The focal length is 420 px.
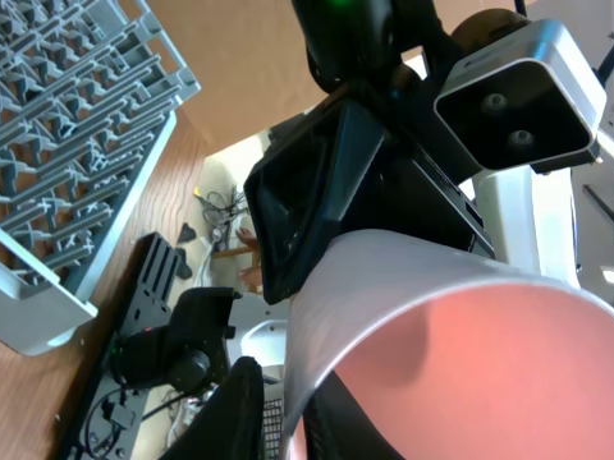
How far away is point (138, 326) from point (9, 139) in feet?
0.80

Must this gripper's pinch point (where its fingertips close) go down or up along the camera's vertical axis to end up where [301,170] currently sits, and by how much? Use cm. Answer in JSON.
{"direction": "up", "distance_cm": 5.8}

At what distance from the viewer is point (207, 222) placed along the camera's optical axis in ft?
8.12

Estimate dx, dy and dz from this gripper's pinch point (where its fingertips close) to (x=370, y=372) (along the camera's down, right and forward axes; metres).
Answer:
(0.009, 0.027, 0.032)

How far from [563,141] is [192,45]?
73.3cm

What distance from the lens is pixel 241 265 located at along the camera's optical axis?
7.730 feet

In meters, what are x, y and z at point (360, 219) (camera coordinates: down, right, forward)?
(-0.005, 0.024, 0.192)

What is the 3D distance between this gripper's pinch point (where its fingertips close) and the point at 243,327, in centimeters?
30.0

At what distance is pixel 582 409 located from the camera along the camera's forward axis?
0.317 feet

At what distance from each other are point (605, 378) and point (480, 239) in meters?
0.10

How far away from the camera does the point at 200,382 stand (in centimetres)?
38.8

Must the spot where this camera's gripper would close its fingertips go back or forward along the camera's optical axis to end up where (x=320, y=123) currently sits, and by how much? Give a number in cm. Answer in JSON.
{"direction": "forward", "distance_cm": 5.9}

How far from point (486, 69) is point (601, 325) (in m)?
0.10

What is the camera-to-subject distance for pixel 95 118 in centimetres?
51.6

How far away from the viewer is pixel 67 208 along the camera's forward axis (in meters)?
0.45

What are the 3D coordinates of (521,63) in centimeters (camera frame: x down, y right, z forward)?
(-5.5, 7.0, 14.1)

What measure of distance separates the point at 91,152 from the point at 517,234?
47.5 centimetres

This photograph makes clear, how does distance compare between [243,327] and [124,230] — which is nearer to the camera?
[243,327]

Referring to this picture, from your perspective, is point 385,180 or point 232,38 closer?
point 385,180

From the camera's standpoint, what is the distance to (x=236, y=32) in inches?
28.97

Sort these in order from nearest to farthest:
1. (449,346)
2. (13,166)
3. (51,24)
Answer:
(449,346) → (13,166) → (51,24)

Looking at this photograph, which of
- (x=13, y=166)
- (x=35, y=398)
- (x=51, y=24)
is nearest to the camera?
(x=35, y=398)

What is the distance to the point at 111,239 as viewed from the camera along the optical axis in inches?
18.53

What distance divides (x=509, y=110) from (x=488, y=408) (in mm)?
103

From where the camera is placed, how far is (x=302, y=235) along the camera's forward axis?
133mm

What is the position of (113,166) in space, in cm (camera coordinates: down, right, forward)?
(-8.0, -24.4, 50.4)
